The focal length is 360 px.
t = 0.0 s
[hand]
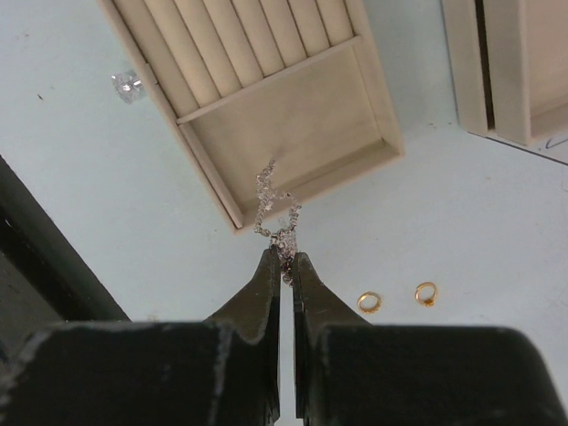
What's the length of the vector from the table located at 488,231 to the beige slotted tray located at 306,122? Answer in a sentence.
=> The distance from the table located at 488,231 to the beige slotted tray located at 306,122 is 20.0 centimetres.
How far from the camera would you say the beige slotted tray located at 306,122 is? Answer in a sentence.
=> The range from the camera to the beige slotted tray located at 306,122 is 25.0 centimetres.
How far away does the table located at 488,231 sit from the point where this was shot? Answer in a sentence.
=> The table located at 488,231 sits 31.9 centimetres from the camera.
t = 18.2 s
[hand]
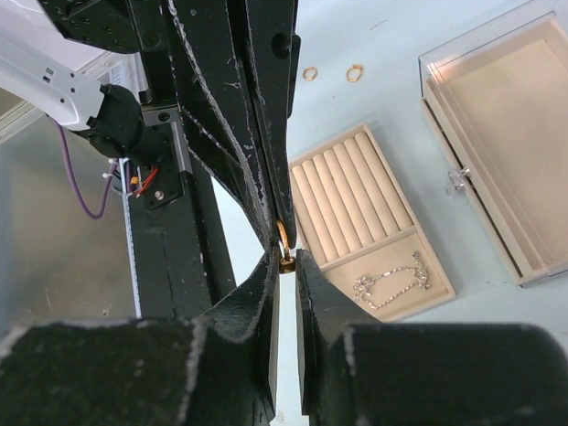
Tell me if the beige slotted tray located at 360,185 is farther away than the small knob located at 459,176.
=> yes
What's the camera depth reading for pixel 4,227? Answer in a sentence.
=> The photo places pixel 4,227 at a depth of 72.4 centimetres.
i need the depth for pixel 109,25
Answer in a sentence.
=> The distance from the camera to pixel 109,25 is 23.1 centimetres.
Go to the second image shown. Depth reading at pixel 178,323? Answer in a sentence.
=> Pixel 178,323 has a depth from the camera of 3.5 centimetres.
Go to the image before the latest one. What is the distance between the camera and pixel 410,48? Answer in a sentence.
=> Measured from the camera, pixel 410,48 is 24.4 centimetres away.
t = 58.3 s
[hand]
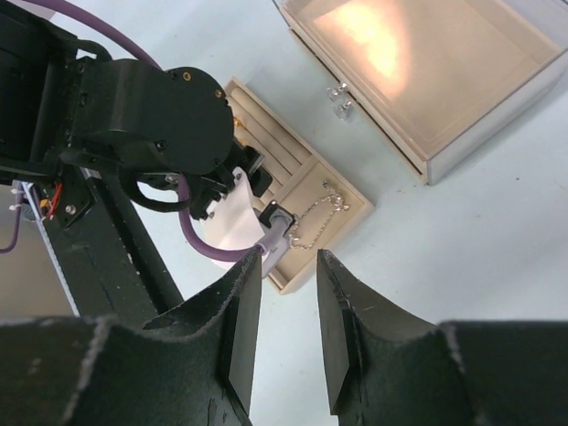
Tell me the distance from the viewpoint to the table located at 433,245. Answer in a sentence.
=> The estimated depth of the table located at 433,245 from the camera is 34.4 centimetres.
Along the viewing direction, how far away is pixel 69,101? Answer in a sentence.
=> The range from the camera to pixel 69,101 is 20.1 centimetres.
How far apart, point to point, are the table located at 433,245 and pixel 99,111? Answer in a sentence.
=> Going straight from the table located at 433,245 to pixel 99,111 covers 30.1 centimetres.
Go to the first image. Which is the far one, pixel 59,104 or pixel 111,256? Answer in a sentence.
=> As for pixel 59,104 and pixel 111,256, the farther away is pixel 111,256.
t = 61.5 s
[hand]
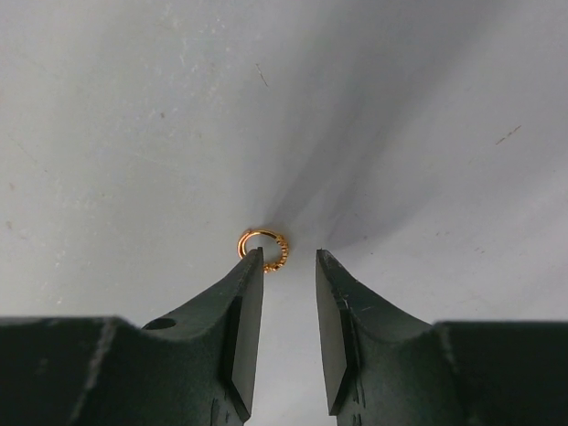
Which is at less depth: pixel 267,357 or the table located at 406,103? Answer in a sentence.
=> Of pixel 267,357 and the table located at 406,103, the one in front from the camera's view is the table located at 406,103.
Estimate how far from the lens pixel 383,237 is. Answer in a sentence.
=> Looking through the camera, pixel 383,237 is about 15.1 centimetres away.
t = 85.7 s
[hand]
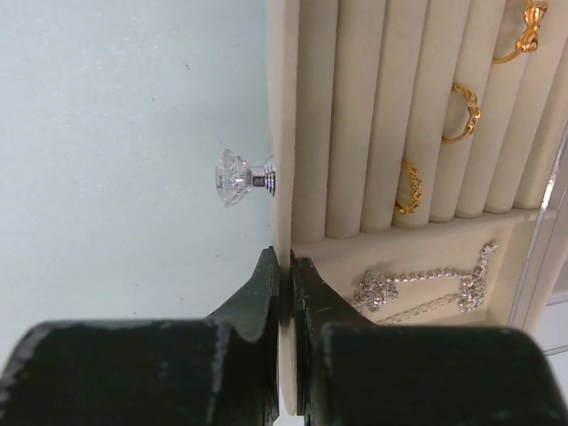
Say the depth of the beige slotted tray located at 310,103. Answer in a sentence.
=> The beige slotted tray located at 310,103 lies at roughly 14.3 centimetres from the camera.
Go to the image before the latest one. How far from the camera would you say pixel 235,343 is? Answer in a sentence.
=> Seen from the camera, pixel 235,343 lies at a depth of 7.6 centimetres.
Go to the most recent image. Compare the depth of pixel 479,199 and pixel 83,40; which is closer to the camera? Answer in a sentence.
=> Of the two, pixel 479,199 and pixel 83,40, the one nearest the camera is pixel 83,40.
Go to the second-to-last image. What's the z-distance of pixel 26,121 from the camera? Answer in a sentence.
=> The distance from the camera to pixel 26,121 is 13.0 centimetres.
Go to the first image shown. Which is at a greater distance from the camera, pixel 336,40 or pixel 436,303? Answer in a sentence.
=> From the camera's viewpoint, the farther of pixel 336,40 and pixel 436,303 is pixel 436,303.
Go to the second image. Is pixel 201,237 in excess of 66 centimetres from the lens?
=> no
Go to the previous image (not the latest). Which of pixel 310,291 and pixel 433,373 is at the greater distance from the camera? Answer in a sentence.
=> Of pixel 310,291 and pixel 433,373, the one with the larger depth is pixel 310,291.
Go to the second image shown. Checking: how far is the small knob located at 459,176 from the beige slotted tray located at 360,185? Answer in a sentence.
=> The distance separating the small knob located at 459,176 and the beige slotted tray located at 360,185 is roughly 11.6 centimetres.
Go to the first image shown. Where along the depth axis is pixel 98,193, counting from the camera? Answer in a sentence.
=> The distance between the camera and pixel 98,193 comes out to 25.4 centimetres.
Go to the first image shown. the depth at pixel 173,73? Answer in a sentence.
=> The camera is separated from pixel 173,73 by 21.6 centimetres.
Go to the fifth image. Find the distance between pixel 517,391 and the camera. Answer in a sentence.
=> The estimated depth of pixel 517,391 from the camera is 3.0 centimetres.
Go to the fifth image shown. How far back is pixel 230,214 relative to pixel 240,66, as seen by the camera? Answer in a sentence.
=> Seen from the camera, pixel 230,214 lies further off than pixel 240,66 by about 3.6 centimetres.
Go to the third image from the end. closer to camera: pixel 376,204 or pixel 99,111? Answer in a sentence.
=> For pixel 376,204 versus pixel 99,111, closer to the camera is pixel 99,111.
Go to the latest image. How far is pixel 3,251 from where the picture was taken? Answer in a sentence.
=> The camera sees pixel 3,251 at a depth of 21.0 centimetres.
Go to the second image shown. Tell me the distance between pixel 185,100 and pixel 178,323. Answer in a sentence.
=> distance from pixel 185,100 to pixel 178,323 is roughly 14.5 centimetres
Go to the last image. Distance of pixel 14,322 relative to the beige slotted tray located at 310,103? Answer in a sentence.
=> The distance of the beige slotted tray located at 310,103 from pixel 14,322 is about 23.5 centimetres.
